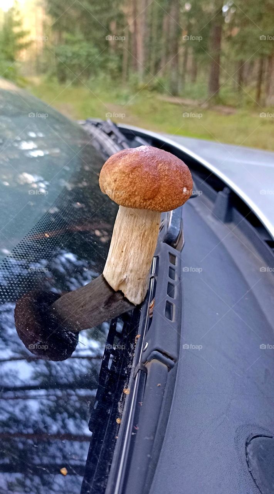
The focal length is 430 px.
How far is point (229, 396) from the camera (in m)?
0.342
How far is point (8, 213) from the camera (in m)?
0.357
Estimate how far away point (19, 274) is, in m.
0.328
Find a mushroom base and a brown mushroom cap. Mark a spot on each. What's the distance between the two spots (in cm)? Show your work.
Mushroom base: pixel (132, 252), depth ≈ 36.6 cm
Brown mushroom cap: pixel (146, 179), depth ≈ 32.9 cm
Offset across the image ≈ 5.7 cm
Depth offset = 36.6 − 32.9 = 3.7 cm
Distance = √(offset across the image² + depth offset²) = √(5.7² + 3.7²) = 6.8 cm
